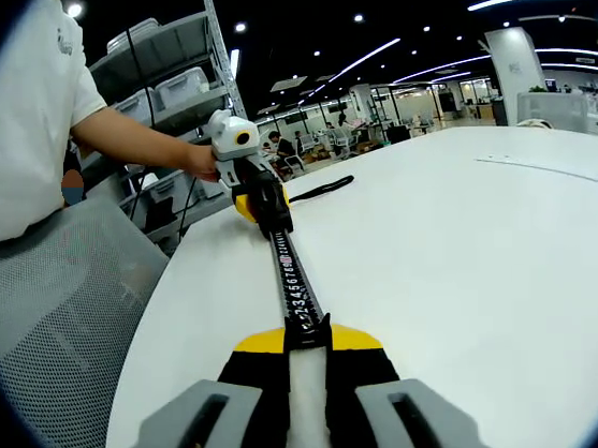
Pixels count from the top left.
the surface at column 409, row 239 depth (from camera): 0.186m
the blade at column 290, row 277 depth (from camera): 0.177m
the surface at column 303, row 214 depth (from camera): 0.343m
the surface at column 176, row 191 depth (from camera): 1.211m
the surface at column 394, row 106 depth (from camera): 4.822m
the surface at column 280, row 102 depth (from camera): 5.364m
